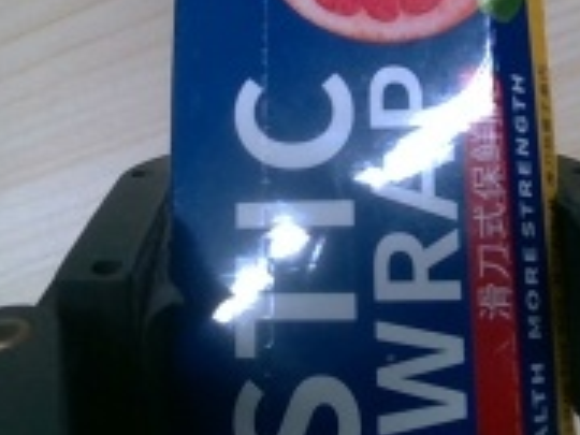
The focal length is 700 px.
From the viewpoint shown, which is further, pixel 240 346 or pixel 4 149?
pixel 4 149

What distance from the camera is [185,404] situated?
0.081m

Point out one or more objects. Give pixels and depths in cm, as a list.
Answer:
- box (356, 175): 8.1 cm

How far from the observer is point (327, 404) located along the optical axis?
7.9cm

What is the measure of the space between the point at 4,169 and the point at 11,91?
0.084ft

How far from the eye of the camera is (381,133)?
0.082 metres

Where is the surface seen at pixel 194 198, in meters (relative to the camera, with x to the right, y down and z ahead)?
(-0.011, -0.002, 0.083)

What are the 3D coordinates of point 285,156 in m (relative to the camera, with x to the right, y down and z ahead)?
(-0.001, -0.007, 0.082)

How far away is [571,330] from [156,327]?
1.90 inches

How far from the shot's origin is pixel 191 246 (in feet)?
0.270

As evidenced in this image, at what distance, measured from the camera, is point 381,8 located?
0.083 metres

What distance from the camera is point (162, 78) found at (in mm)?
230

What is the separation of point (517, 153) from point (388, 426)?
0.113 feet

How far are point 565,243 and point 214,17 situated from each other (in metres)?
0.050

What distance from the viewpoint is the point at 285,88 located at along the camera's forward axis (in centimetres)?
8.3

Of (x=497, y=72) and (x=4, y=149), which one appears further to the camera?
(x=4, y=149)

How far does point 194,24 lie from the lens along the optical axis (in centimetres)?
8.4
